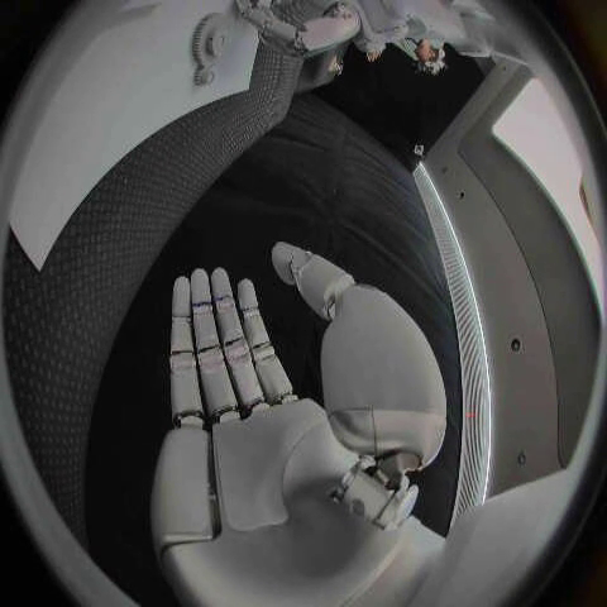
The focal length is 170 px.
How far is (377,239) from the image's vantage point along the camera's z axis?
0.979m

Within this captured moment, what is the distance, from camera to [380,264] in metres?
0.933

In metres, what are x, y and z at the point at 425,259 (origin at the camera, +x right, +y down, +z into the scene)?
(1.154, -0.315, 1.281)

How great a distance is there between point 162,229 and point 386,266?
107.2 cm

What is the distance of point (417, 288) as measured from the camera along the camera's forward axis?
1.065 metres

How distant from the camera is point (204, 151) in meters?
0.209

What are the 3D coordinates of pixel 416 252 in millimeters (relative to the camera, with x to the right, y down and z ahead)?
(1014, -350, 1236)

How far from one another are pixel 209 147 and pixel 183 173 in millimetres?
67

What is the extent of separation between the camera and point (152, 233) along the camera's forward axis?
0.576 feet

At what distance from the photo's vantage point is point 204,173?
0.241 m

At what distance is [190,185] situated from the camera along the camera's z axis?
0.714 feet

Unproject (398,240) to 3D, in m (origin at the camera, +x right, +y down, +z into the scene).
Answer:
(0.766, -0.382, 1.140)

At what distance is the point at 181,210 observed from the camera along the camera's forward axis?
8.75 inches

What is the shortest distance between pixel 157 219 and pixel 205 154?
12.2 centimetres

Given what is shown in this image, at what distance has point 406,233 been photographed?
1256 mm
